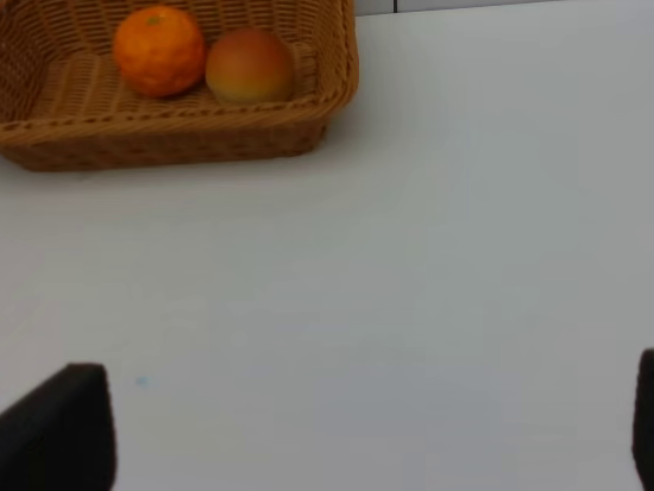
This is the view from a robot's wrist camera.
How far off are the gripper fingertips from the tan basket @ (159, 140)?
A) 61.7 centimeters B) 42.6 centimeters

B)

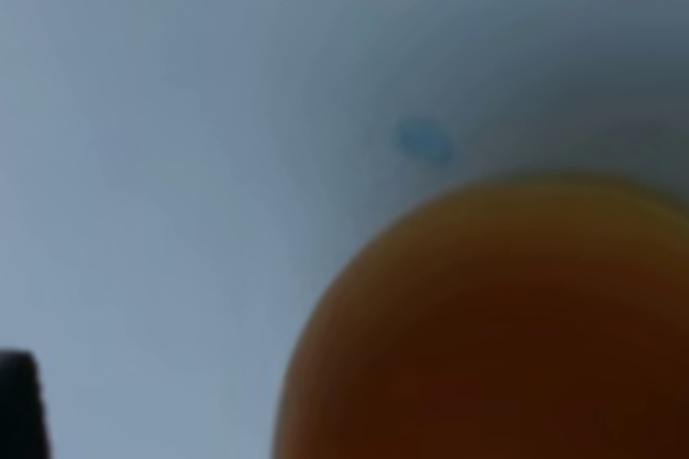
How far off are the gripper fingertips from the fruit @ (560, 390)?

1.2 centimeters

